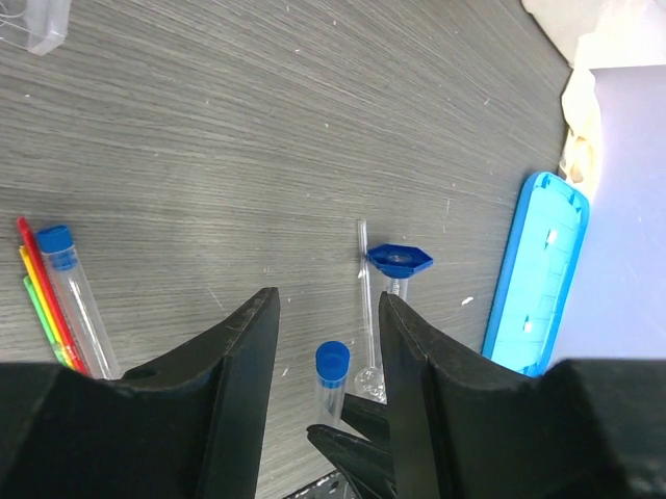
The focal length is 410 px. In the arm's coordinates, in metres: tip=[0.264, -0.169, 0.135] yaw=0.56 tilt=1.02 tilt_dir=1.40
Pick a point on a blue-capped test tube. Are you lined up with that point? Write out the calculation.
Blue-capped test tube: at (331, 358)
Spot straight below the gripper: (171, 252)
Offset right in the image ≈ -0.003 m
Offset up in the image ≈ -0.022 m
Image right, in the arm's axes = (cos(yaw), sin(yaw)) = (cos(0.56), sin(0.56)) = (0.847, 0.531)
Image up, in the arm's axes = (-sin(yaw), cos(yaw)) = (-0.531, 0.847)
Move = offset right × image right + offset up × image up = -0.003 × (0.847, 0.531) + (-0.022) × (-0.531, 0.847) = (0.009, -0.020) m
Target = tip + move = (0.264, -0.169) + (0.009, -0.020) = (0.273, -0.189) m
Distance to move = √(0.009² + (-0.020)²) = 0.022 m
Lined up (within 0.02 m)? 0.022 ≥ 0.02, so no
